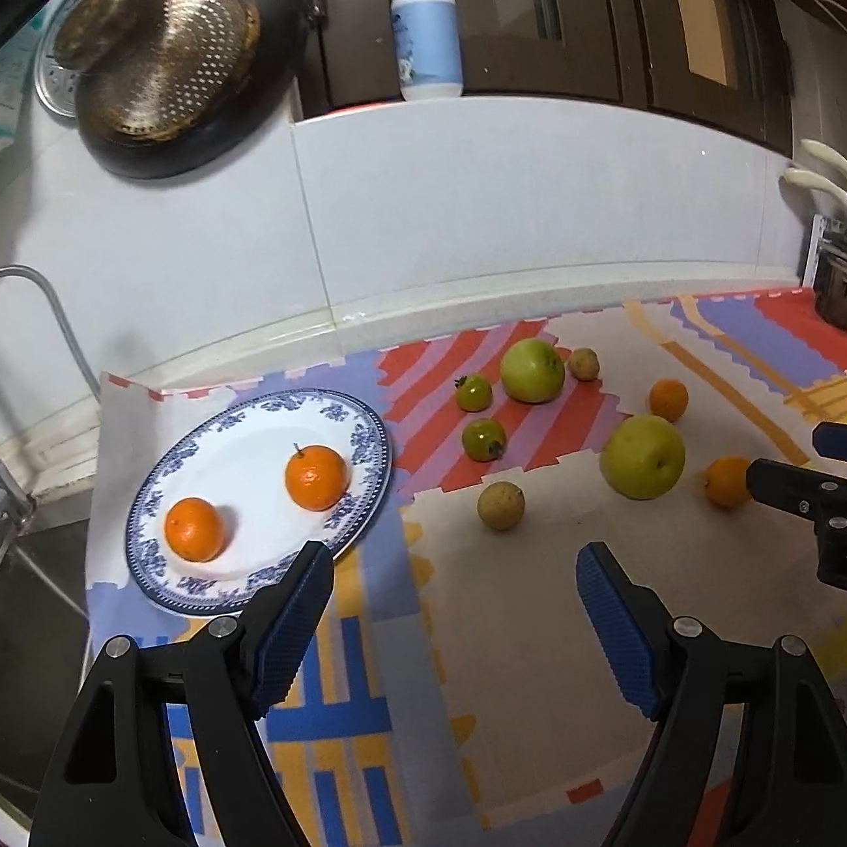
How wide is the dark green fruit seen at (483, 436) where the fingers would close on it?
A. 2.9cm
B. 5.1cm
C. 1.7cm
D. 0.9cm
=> A
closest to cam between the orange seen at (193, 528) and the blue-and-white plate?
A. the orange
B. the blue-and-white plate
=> A
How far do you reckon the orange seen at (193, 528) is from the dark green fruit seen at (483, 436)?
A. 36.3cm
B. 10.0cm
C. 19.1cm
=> C
